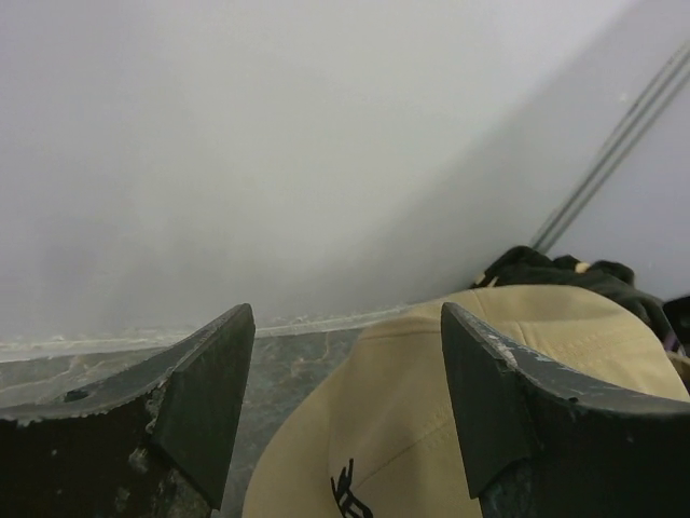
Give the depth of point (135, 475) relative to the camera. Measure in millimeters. It's roughly 67 millimeters from the lens.
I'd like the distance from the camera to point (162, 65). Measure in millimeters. Point (162, 65) sits about 300 millimeters away.
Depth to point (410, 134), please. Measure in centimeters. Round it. 45 centimeters or so.
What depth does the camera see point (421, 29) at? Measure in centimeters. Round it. 38 centimeters, roughly.
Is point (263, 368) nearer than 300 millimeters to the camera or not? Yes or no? No.
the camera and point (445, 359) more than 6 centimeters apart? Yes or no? Yes.
